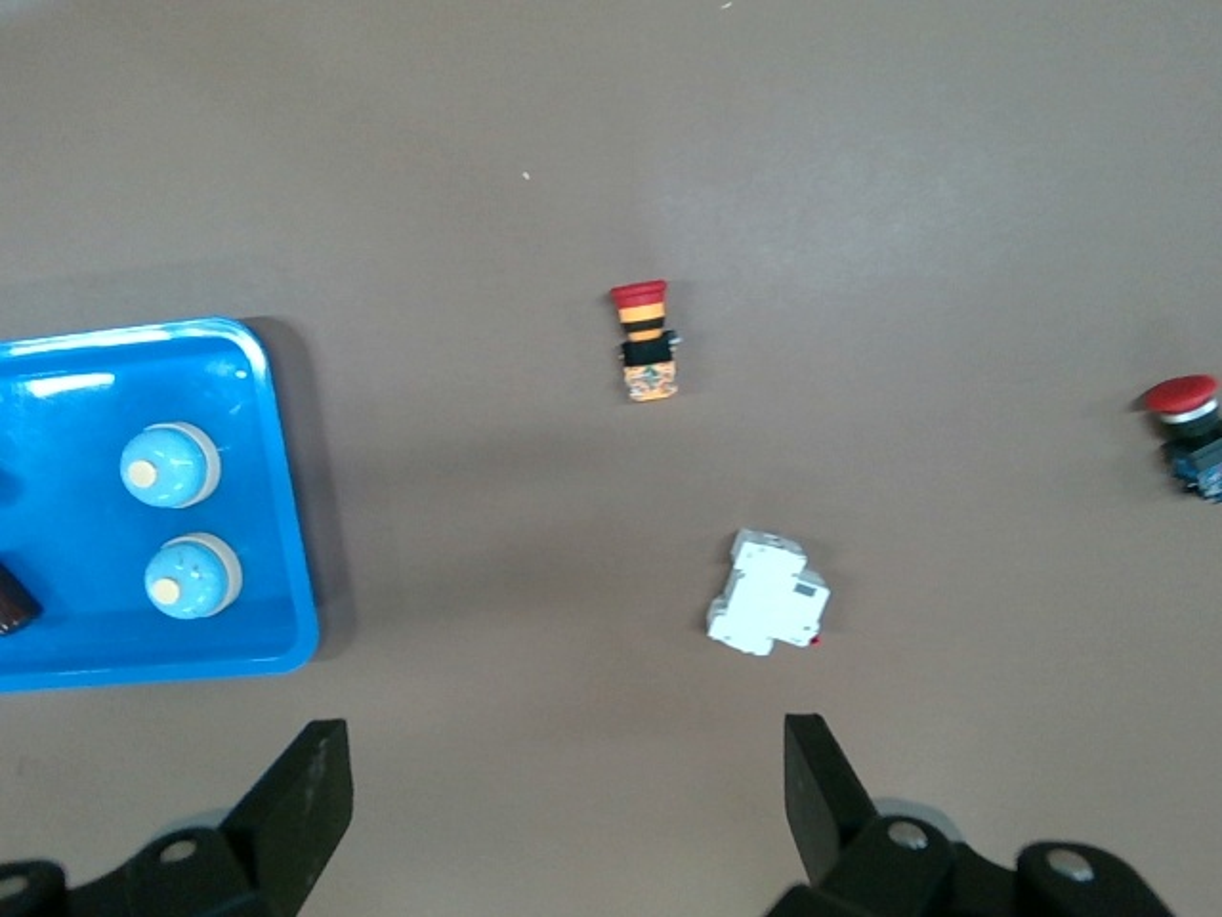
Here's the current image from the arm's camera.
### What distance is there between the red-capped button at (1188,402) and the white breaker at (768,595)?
Roughly 0.289 metres in a straight line.

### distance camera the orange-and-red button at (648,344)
0.485 metres, roughly.

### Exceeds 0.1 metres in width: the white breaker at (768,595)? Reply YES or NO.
NO

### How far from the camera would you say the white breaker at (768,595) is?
That's 0.503 metres.

